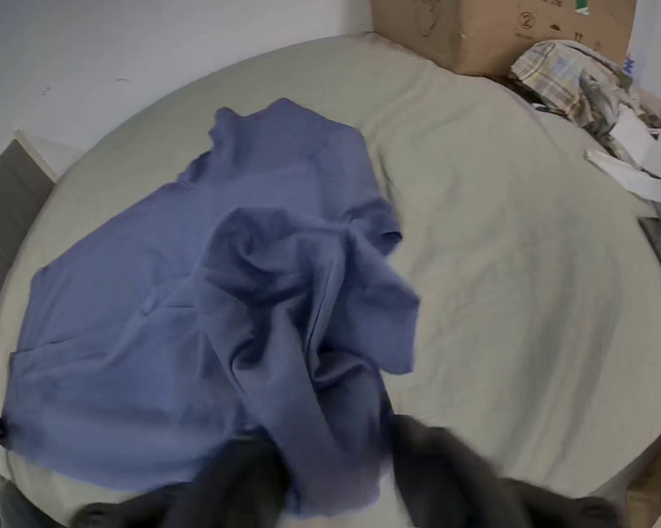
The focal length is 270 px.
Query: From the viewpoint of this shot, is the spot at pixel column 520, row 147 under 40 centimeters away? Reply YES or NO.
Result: YES.
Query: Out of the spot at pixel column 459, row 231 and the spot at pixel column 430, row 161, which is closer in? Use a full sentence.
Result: Weighing the spot at pixel column 459, row 231 against the spot at pixel column 430, row 161 for camera distance, the nearer is the spot at pixel column 459, row 231.
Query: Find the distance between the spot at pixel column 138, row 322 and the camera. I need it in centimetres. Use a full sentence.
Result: The depth at the spot at pixel column 138, row 322 is 23.6 centimeters.
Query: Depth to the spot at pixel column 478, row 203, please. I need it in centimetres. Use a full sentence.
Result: The estimated depth of the spot at pixel column 478, row 203 from the camera is 21.0 centimeters.
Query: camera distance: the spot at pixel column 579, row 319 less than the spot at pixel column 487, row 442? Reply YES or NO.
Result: NO.
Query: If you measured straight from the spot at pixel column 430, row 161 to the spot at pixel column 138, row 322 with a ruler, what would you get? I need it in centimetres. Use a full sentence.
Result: The distance of the spot at pixel column 430, row 161 from the spot at pixel column 138, row 322 is about 34.3 centimeters.
